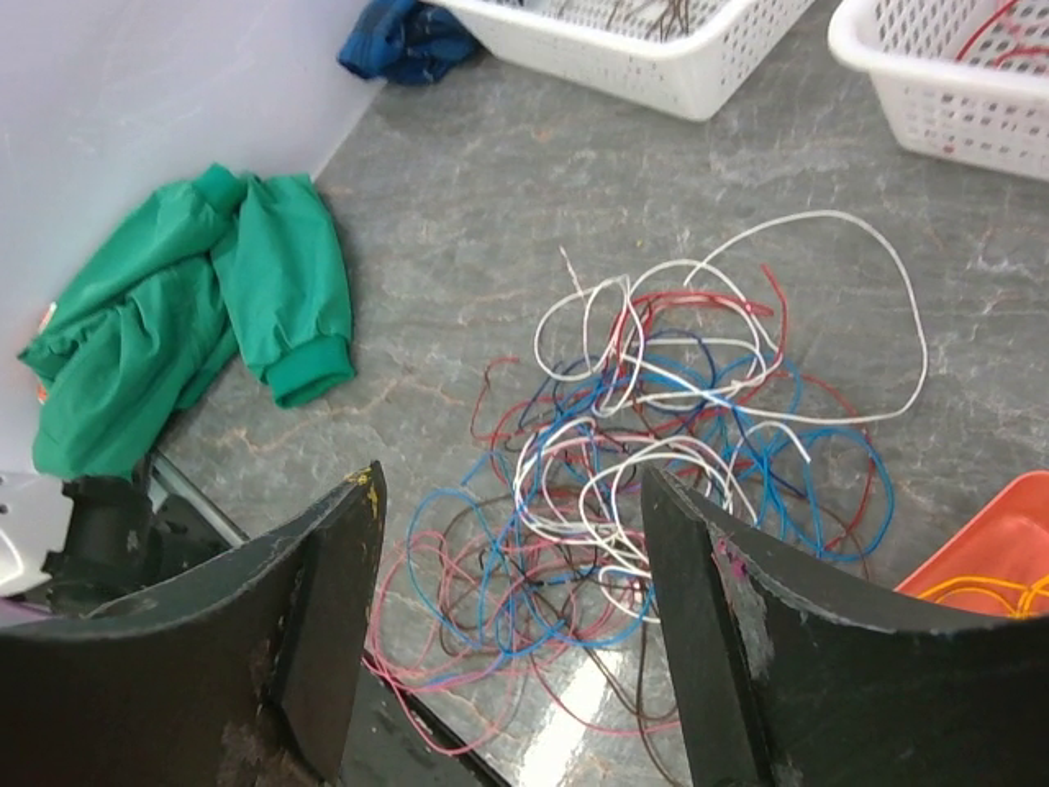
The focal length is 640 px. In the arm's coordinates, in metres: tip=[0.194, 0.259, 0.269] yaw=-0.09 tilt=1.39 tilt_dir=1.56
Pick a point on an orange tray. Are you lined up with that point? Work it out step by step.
Orange tray: at (1003, 545)
Going straight down, the gripper lands at: (710, 636)
Gap right in the picture ≈ 0.148 m
Gap up in the picture ≈ 0.030 m
Picture right, in the arm's axes = (cos(yaw), sin(yaw)) = (cos(-0.09), sin(-0.09)) = (0.996, -0.090)
Picture up, in the arm's axes = (-sin(yaw), cos(yaw)) = (0.090, 0.996)
Move = gap right × picture right + gap up × picture up = 0.148 × (0.996, -0.090) + 0.030 × (0.090, 0.996) = (0.150, 0.017) m
New position = tip + move = (0.194, 0.259) + (0.150, 0.017) = (0.344, 0.276) m
Distance to move = √(0.150² + 0.017²) = 0.151 m
Lined up (within 0.02 m)? 0.151 ≥ 0.02, so no
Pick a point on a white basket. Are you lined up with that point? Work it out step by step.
White basket: at (587, 41)
Going straight down, the gripper lands at: (710, 636)
Gap right in the picture ≈ -0.007 m
Gap up in the picture ≈ 0.384 m
Picture right, in the arm's axes = (cos(yaw), sin(yaw)) = (cos(-0.09), sin(-0.09)) = (0.996, -0.090)
Picture up, in the arm's axes = (-sin(yaw), cos(yaw)) = (0.090, 0.996)
Move = gap right × picture right + gap up × picture up = -0.007 × (0.996, -0.090) + 0.384 × (0.090, 0.996) = (0.028, 0.383) m
New position = tip + move = (0.194, 0.259) + (0.028, 0.383) = (0.222, 0.642) m
Distance to move = √(0.028² + 0.383²) = 0.384 m
Lined up (within 0.02 m)? 0.384 ≥ 0.02, so no
